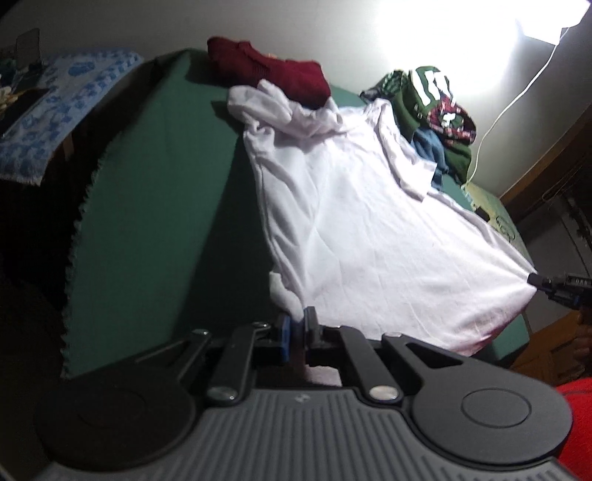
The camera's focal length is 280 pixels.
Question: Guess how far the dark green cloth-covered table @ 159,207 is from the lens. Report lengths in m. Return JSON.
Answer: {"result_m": 0.269}

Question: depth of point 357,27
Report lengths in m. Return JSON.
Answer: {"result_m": 0.580}

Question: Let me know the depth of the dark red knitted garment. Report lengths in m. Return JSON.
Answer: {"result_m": 0.478}

